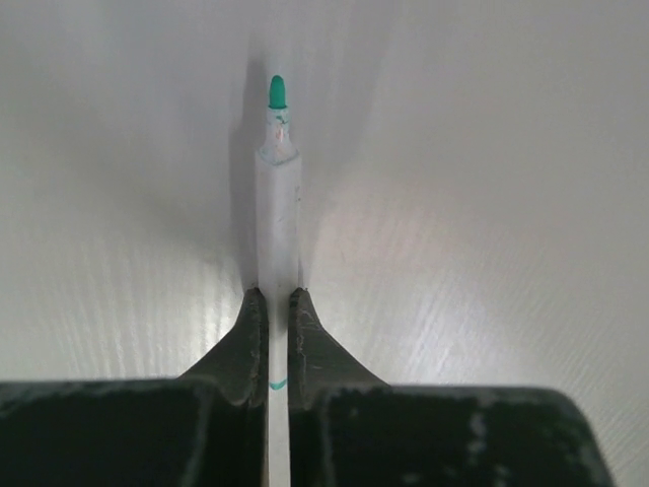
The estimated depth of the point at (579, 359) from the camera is 0.22 m.
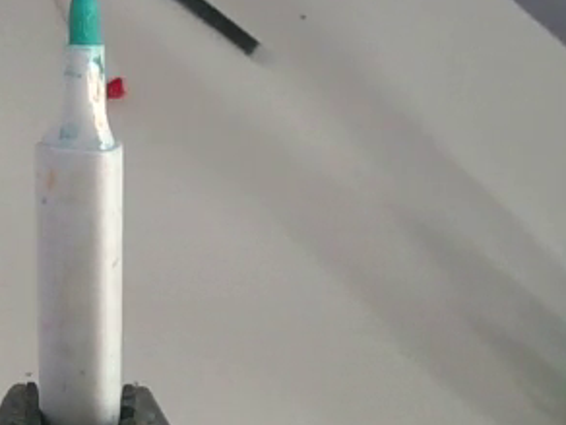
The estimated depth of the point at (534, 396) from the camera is 0.50 m.
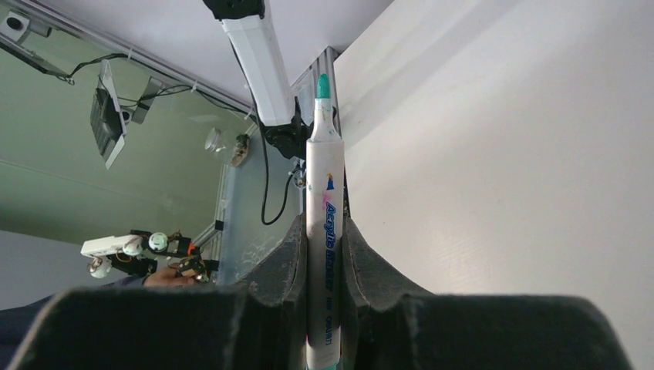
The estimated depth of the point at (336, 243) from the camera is 0.11 m.
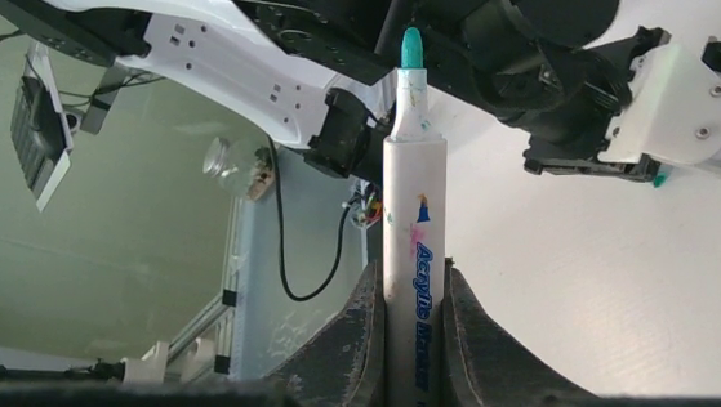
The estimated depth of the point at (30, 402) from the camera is 0.04 m.
